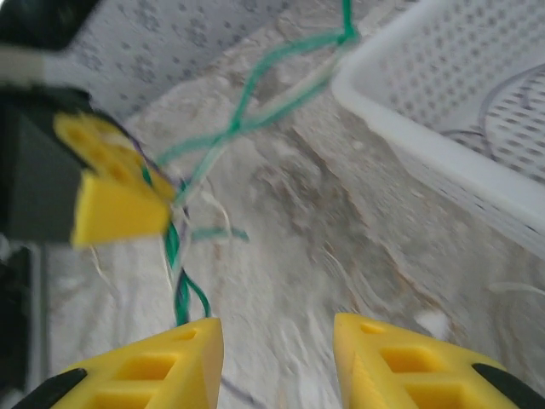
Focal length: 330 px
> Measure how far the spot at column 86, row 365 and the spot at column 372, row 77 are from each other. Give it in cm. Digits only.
23.5
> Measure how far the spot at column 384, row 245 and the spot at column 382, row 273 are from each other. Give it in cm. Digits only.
2.3
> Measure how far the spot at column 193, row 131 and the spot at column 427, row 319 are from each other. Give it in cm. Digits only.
36.6
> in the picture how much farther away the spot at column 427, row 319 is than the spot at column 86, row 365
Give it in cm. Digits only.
14.8
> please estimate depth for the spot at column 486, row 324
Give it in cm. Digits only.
20.1
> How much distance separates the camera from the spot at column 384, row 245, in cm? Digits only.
25.5
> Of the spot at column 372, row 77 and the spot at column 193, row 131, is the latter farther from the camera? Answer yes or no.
Yes.
